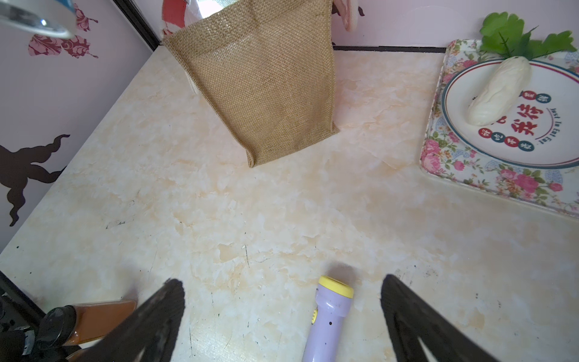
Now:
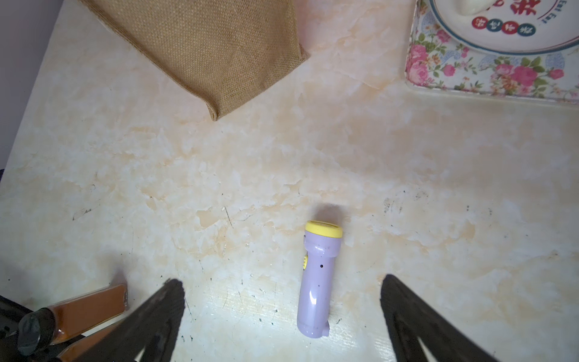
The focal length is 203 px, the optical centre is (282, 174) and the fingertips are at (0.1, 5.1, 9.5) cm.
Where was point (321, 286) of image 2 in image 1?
[327, 344]
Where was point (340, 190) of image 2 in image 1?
[354, 252]
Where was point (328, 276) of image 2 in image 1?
[336, 336]
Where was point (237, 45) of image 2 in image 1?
[285, 115]
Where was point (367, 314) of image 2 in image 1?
out of view
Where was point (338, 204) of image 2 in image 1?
[351, 265]
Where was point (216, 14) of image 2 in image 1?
[277, 96]
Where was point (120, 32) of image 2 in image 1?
[206, 96]
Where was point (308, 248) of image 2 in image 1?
[319, 302]
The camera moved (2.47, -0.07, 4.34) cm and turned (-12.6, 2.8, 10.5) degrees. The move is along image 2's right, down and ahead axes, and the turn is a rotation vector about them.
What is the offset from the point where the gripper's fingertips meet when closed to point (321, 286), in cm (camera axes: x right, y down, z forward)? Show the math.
Match in image 1: (327, 344)
Lens distortion: small, but non-square pixels can throw off triangulation
Estimated depth ≈ 23.7 cm
Right of the camera ≈ 4.5 cm
Down from the camera ≈ 12.2 cm
From the fingertips = (right, down, depth) − fingertips = (4.5, 12.2, 23.7) − (0.1, 5.1, 9.5) = (4.4, 7.1, 14.2) cm
Between the fingers? no
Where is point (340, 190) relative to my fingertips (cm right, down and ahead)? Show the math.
Match in image 1: (354, 252)
Lens distortion: small
Without the rotation = (354, 252) rotated by (12.6, -2.8, -10.5) degrees = (348, 191)
Disparity in x = 348 − 340 = 8 px, too small to triangulate
Estimated depth ≈ 28.5 cm
Right of the camera = (x − centre x) × depth / focal length = (340 − 282) × 28.5 / 203 = 8.1 cm
Down from the camera = (y − centre y) × depth / focal length = (190 − 174) × 28.5 / 203 = 2.2 cm
From the fingertips = (right, down, depth) − fingertips = (8.1, 2.2, 28.5) − (0.1, 5.1, 9.5) = (8.0, -2.9, 19.0) cm
Between the fingers? no
